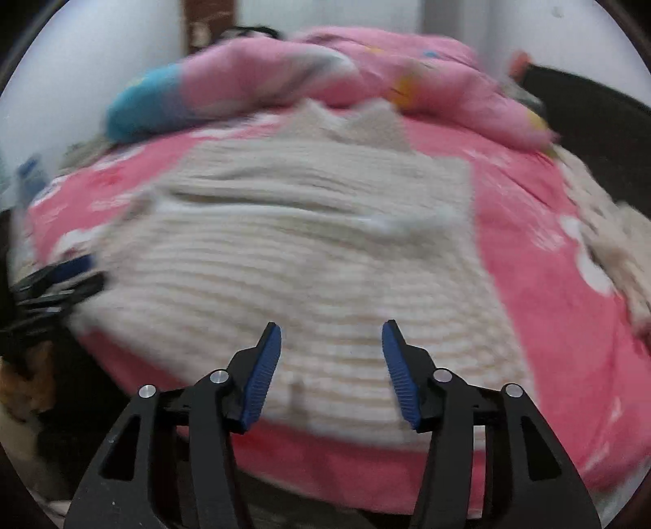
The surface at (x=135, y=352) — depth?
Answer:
About 0.133 m
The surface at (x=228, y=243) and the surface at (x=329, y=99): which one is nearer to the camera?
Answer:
The surface at (x=228, y=243)
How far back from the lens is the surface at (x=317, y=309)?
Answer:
About 0.166 m
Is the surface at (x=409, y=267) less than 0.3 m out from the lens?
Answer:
Yep
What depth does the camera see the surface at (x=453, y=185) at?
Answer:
About 0.260 m
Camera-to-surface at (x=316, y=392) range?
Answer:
About 0.127 m
